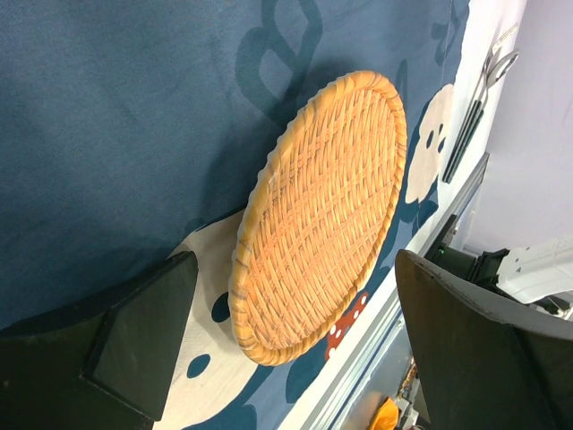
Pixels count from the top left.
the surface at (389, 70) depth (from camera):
0.233 metres
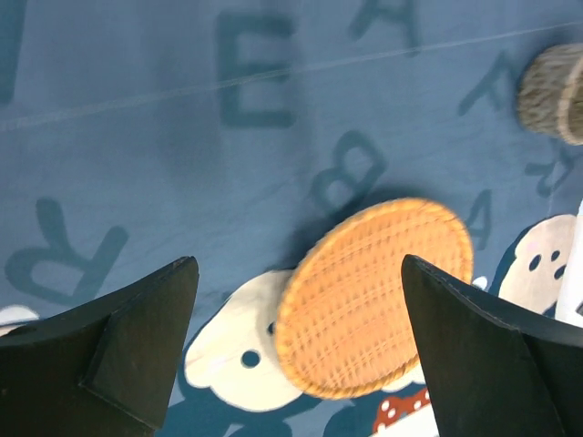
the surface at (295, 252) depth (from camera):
0.245 metres
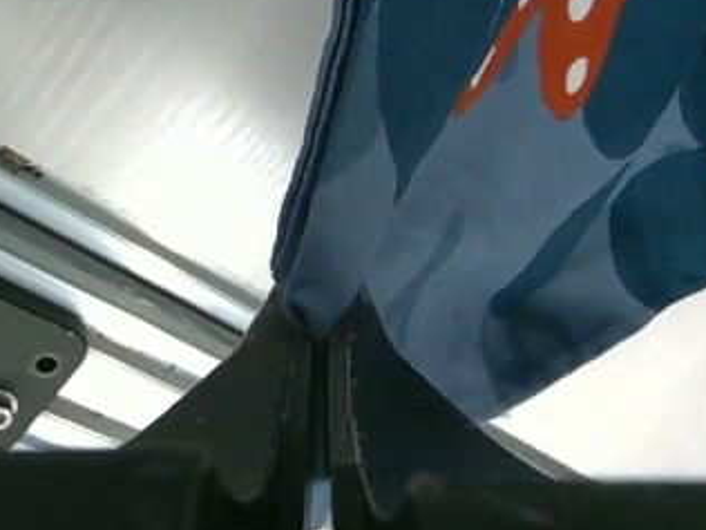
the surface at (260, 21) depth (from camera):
0.241 metres
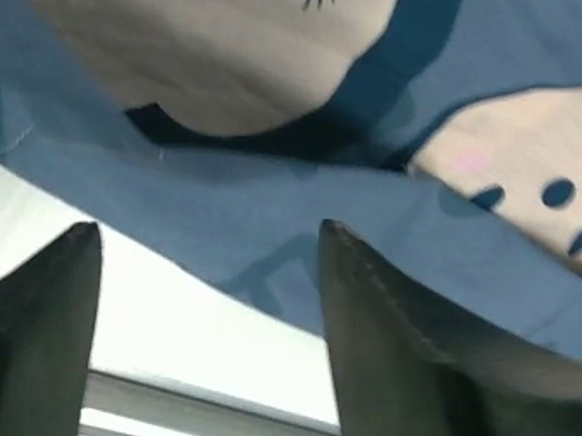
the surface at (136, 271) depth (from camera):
0.253 metres
